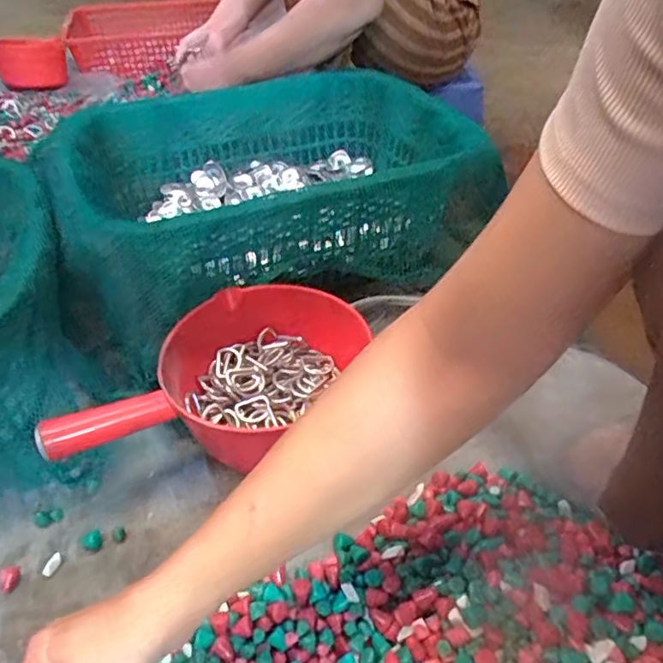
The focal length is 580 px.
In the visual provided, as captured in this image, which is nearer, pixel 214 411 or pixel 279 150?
pixel 214 411

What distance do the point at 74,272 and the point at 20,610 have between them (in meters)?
0.274

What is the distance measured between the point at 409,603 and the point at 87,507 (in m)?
0.279

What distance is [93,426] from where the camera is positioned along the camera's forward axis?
17.86 inches

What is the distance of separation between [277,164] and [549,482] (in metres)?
0.564

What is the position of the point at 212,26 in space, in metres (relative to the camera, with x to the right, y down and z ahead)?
(-0.200, -0.511, 0.976)

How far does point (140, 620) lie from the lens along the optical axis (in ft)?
1.002

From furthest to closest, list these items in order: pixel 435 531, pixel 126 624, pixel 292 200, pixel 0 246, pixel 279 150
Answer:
pixel 279 150 → pixel 0 246 → pixel 292 200 → pixel 435 531 → pixel 126 624

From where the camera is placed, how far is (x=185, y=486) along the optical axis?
0.515m

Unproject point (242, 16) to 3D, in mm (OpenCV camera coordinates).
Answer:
(-155, -550, 1016)

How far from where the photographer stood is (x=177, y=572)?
316 mm

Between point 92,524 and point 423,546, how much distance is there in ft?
0.884

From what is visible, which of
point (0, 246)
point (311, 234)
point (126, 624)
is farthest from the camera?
point (0, 246)

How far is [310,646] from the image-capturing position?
0.404m

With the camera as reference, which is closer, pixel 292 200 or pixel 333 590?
pixel 333 590

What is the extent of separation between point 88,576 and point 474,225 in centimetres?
55.7

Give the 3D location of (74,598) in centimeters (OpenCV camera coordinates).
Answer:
(-19.3, 20.1, 43.9)

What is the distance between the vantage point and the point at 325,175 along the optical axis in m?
0.848

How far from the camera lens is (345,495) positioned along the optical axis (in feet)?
1.064

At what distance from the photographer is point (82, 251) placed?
0.532 metres

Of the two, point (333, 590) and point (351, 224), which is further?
point (351, 224)

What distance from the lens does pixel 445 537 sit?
17.75 inches

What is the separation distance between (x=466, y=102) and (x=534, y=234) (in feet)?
3.135
